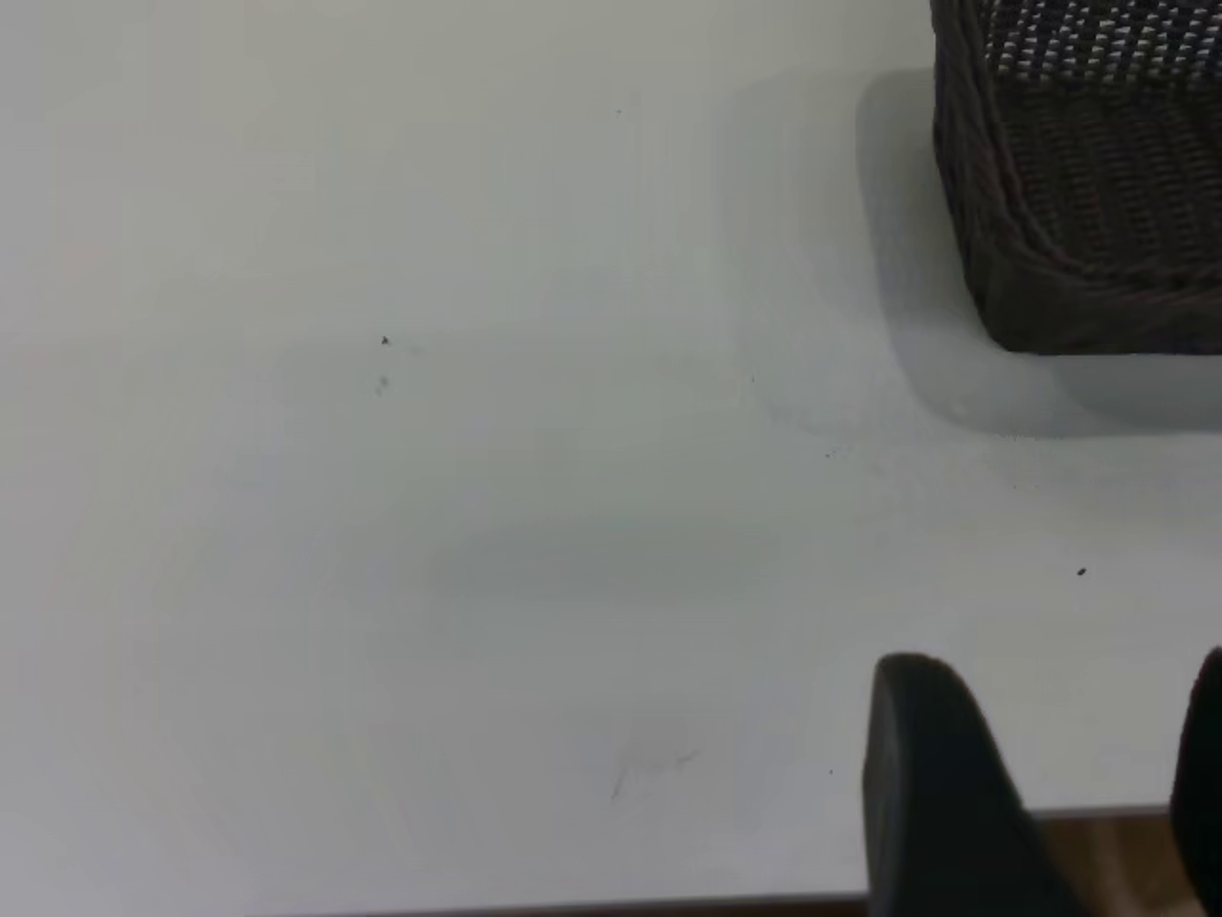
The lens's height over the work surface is forty-two centimetres.
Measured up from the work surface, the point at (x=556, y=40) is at zero centimetres.
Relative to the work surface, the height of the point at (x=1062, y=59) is three centimetres.
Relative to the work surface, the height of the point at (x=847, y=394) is zero centimetres.
